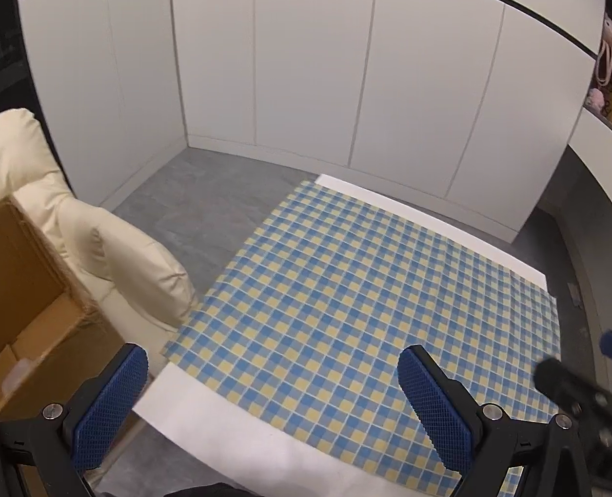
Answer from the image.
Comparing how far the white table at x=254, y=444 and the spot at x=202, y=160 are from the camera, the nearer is the white table at x=254, y=444.
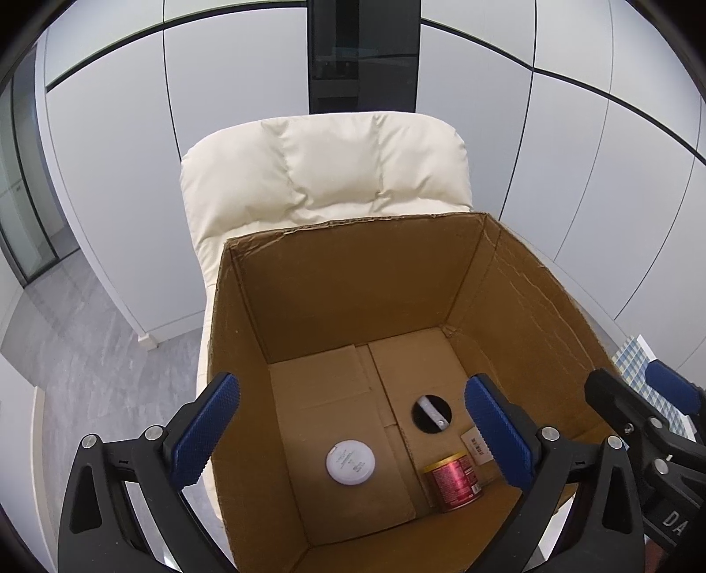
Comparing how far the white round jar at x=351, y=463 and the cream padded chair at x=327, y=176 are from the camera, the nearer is the white round jar.
